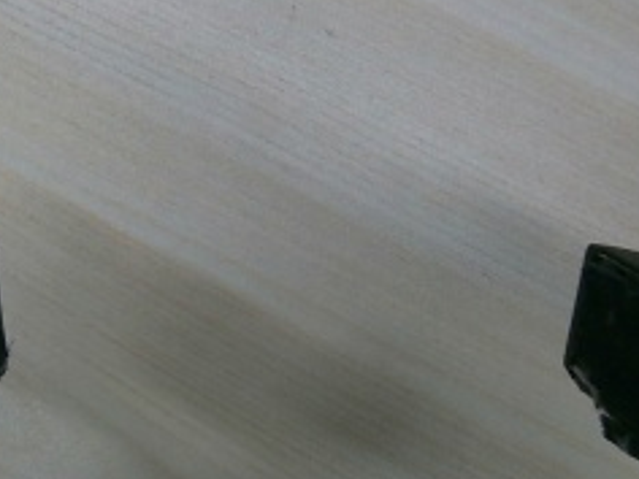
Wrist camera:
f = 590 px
pixel (591, 4) camera range (centimetres): 15
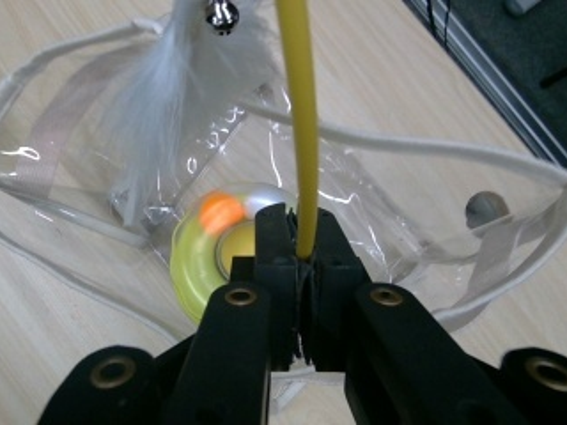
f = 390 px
pixel (25, 270) camera range (centimetres): 32
